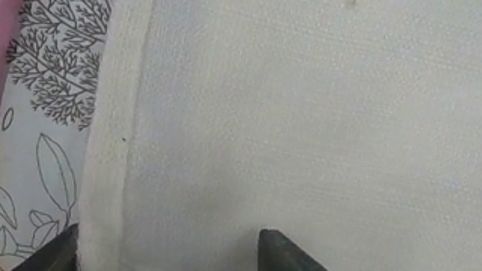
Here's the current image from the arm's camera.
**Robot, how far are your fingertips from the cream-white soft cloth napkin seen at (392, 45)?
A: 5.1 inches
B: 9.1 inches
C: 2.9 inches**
C

